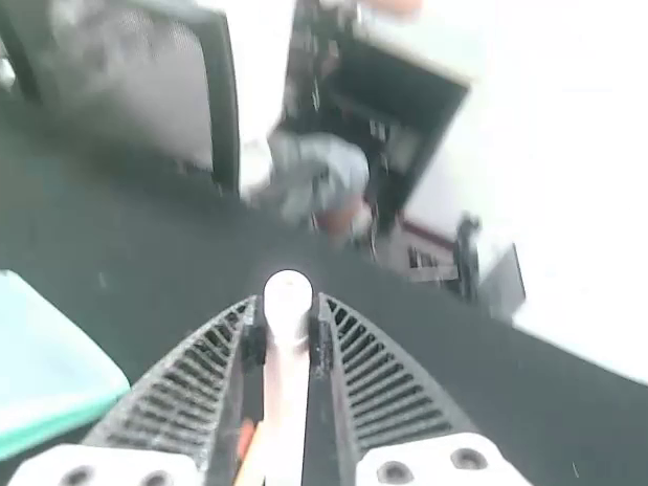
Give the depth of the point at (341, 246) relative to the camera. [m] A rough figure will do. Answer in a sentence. The point at (341, 246) has a depth from the camera of 0.53 m.
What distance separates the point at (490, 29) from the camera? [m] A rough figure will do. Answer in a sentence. The point at (490, 29) is at a depth of 1.22 m.
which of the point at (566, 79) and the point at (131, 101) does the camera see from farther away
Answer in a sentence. Of the point at (566, 79) and the point at (131, 101), the camera is farther from the point at (566, 79).
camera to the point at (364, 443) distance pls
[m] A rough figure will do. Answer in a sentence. The point at (364, 443) is at a depth of 0.08 m.
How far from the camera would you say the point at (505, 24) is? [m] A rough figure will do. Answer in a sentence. Looking through the camera, the point at (505, 24) is about 1.19 m away.
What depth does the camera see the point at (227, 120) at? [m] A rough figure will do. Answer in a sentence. The distance from the camera to the point at (227, 120) is 0.60 m.
